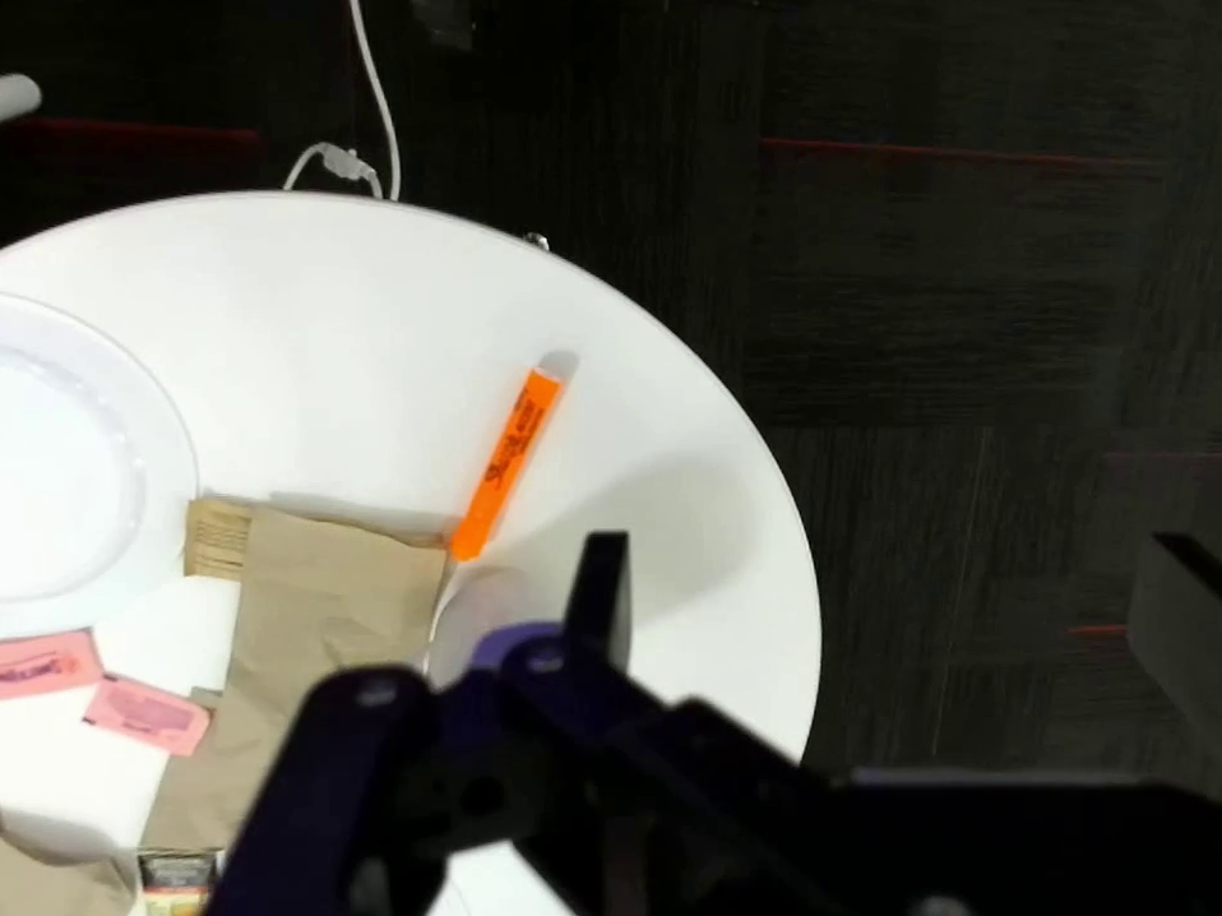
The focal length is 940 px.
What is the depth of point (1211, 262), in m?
1.470
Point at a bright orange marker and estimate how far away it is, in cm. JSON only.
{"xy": [540, 391], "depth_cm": 52.1}
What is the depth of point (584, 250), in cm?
126.3
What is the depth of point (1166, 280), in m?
1.463
